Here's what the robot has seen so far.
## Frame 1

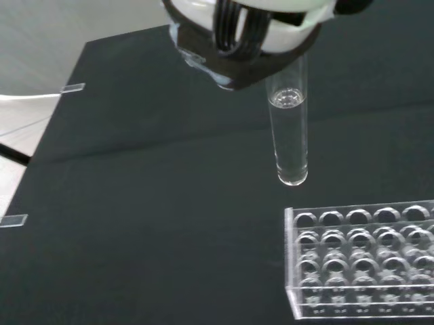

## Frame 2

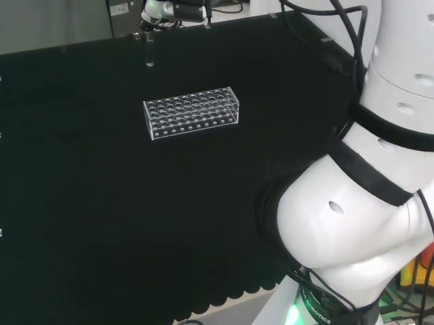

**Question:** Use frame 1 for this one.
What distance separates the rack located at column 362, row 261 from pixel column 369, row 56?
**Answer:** 34.2 cm

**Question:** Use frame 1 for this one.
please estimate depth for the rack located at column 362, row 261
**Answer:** 41.9 cm

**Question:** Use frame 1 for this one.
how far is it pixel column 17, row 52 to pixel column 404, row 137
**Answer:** 96.1 cm

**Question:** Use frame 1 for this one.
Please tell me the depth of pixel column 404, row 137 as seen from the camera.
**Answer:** 51.2 cm

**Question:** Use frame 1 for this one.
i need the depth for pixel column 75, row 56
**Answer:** 106.7 cm

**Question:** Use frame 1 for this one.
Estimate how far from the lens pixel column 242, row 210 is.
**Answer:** 49.8 cm

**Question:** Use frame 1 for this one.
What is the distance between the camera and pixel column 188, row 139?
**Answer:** 59.9 cm

